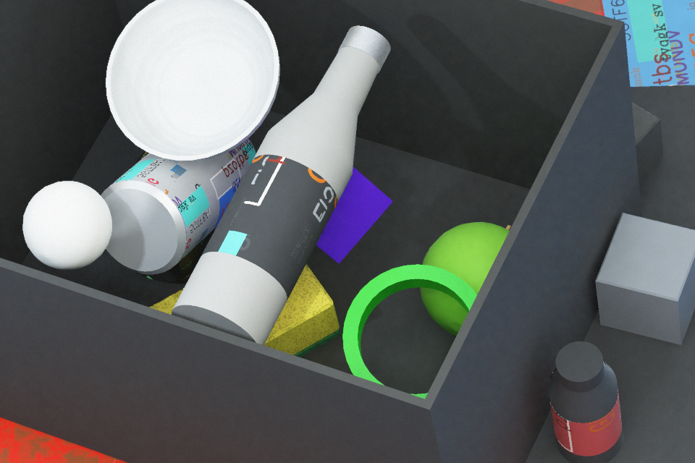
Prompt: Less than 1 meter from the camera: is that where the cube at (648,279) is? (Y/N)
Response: N

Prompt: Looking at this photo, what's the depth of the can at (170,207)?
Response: Around 1.84 meters.

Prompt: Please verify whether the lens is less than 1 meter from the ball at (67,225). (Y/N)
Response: N

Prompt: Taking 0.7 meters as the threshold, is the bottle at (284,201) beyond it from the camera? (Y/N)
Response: Y

